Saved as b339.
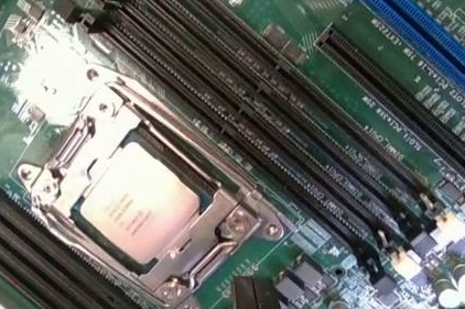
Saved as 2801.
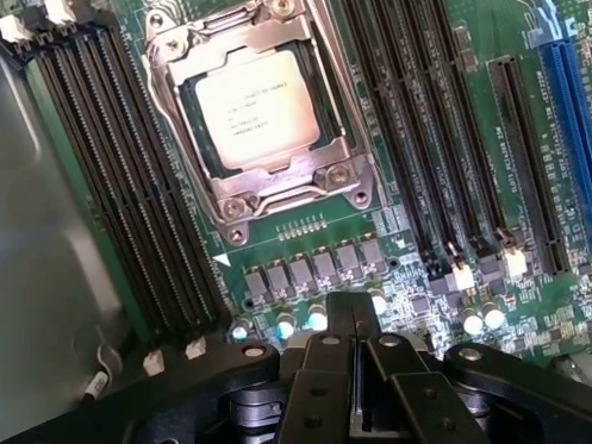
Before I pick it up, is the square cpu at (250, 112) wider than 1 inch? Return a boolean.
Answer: True
